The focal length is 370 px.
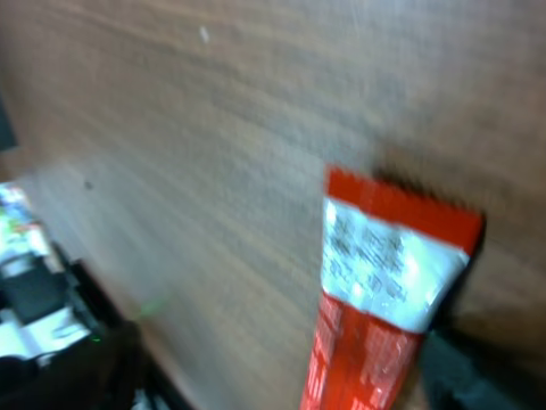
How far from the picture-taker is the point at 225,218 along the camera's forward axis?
0.151m

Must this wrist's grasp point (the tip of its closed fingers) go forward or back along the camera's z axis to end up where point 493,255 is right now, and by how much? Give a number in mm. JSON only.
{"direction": "back", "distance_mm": 22}

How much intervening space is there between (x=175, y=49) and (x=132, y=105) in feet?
0.185

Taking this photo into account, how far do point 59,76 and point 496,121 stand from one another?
0.856 ft

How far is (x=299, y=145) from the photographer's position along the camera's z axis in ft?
0.333

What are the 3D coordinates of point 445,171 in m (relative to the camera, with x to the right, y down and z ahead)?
(0.035, -0.007, 0.073)

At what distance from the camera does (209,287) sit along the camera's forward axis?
0.195 metres

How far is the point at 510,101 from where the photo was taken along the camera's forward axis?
60mm

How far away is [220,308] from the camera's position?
0.195 m

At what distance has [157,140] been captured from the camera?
0.169m

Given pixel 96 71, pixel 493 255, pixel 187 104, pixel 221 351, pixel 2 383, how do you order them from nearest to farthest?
1. pixel 493 255
2. pixel 187 104
3. pixel 96 71
4. pixel 221 351
5. pixel 2 383

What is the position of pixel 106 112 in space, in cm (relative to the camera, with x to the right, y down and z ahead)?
(-9.1, -5.1, 20.3)

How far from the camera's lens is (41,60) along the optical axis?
258 mm

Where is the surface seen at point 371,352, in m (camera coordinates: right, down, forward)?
(0.026, 0.040, 0.098)

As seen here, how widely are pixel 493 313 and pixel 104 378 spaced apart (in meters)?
0.082

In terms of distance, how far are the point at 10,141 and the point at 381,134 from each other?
583 millimetres

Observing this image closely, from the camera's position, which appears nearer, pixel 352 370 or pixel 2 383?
pixel 352 370

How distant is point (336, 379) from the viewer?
11.2 centimetres

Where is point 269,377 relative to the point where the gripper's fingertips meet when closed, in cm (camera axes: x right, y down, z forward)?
(-0.4, 5.2, 8.9)

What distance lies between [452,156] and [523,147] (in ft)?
0.041

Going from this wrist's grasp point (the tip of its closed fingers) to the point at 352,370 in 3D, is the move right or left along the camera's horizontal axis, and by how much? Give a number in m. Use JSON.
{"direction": "right", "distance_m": 0.020}

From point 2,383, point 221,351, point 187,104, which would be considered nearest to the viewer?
point 187,104

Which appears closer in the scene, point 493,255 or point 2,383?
point 493,255

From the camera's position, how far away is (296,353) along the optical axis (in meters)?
0.152

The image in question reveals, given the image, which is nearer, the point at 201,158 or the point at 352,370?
the point at 352,370

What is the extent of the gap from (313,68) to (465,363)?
0.071 meters

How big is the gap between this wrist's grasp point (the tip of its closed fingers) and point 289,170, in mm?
47
